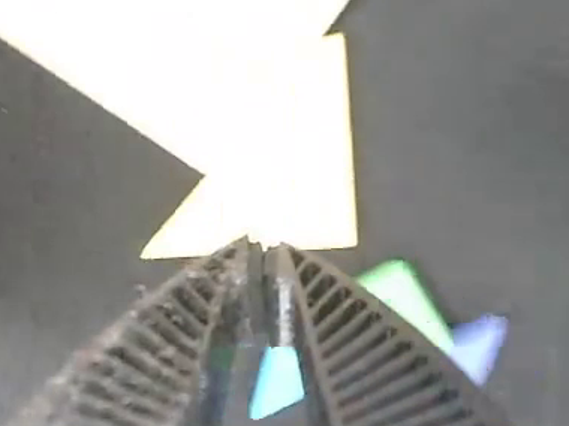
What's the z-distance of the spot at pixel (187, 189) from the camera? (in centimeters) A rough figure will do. Estimated at 22 centimeters.
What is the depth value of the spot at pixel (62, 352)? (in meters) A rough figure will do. Estimated at 0.25 meters.
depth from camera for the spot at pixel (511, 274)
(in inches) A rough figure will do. 9 inches from the camera.
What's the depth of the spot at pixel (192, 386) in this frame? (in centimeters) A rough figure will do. Close to 9 centimeters.
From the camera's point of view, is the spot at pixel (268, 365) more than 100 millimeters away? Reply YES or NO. YES
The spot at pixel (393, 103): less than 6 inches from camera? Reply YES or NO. NO
